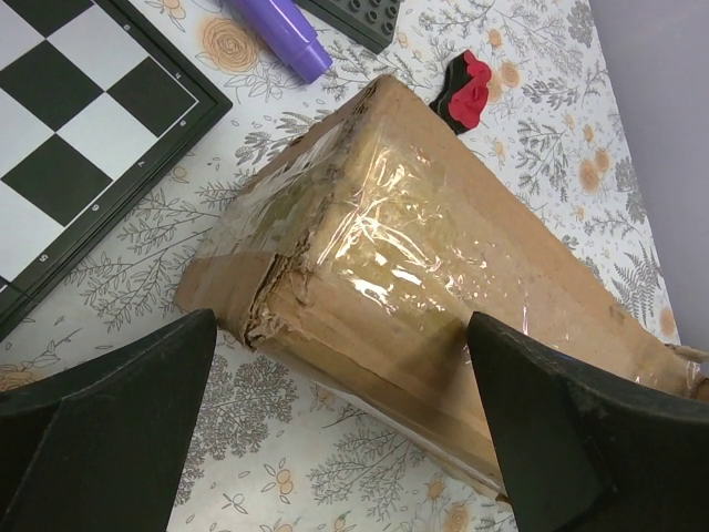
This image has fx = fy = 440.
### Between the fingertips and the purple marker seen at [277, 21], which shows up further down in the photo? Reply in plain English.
In the photo, the fingertips appear further down.

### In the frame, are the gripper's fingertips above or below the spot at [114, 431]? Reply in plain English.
The gripper's fingertips appear above the spot at [114, 431] in the frame.

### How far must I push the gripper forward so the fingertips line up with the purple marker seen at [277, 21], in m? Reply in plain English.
For the fingertips to be even with the purple marker seen at [277, 21], the arm must advance 0.230 m.

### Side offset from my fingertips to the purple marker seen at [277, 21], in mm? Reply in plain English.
Relative to the jaws, the side-to-side position of the purple marker seen at [277, 21] is 46 mm left.

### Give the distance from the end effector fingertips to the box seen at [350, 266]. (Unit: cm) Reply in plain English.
The box seen at [350, 266] is located 3.1 cm from the end effector's fingertips.

